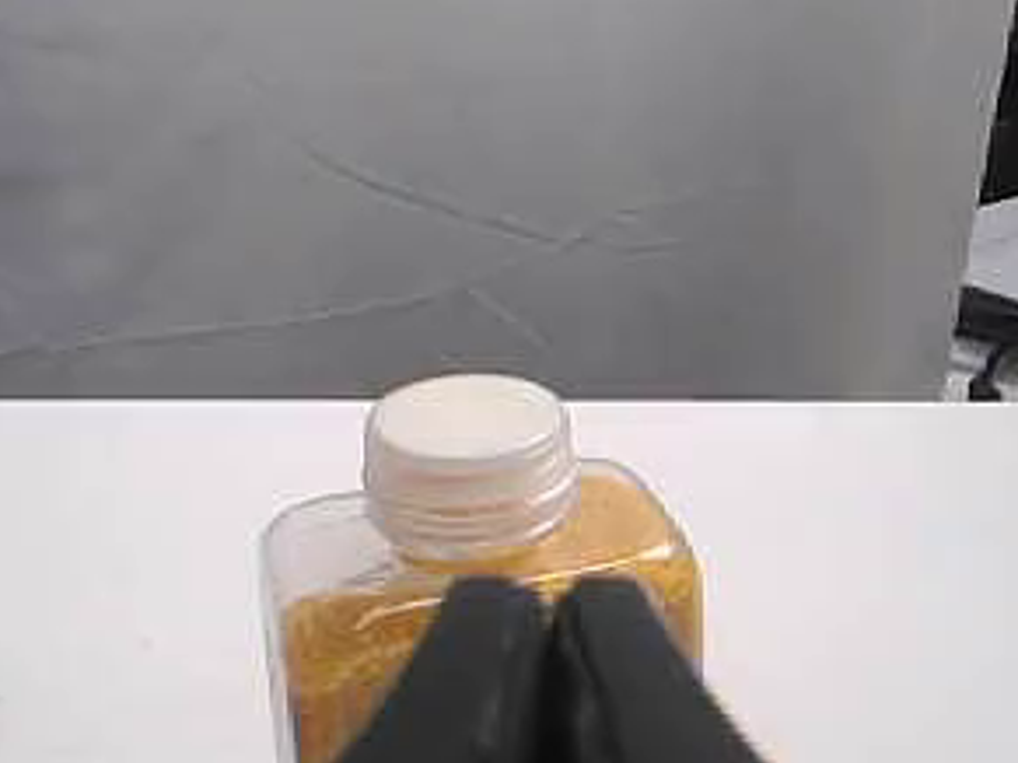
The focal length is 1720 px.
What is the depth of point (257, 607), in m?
0.567
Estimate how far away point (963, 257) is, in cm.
106.5
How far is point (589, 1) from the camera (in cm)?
101.9
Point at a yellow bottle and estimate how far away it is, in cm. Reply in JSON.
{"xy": [474, 481], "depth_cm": 32.4}
